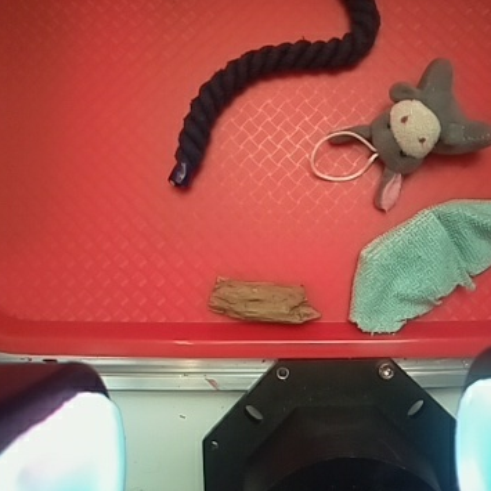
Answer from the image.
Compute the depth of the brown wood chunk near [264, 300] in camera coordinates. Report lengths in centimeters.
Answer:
~27.0 cm
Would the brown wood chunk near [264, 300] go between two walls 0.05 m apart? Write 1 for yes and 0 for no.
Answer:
1
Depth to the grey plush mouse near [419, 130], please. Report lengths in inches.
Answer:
~9.7 in
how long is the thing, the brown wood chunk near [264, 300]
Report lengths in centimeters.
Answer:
~6.1 cm
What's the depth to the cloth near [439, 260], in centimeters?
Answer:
~26.1 cm
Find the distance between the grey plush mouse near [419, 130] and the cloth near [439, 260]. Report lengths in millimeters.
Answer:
~75 mm
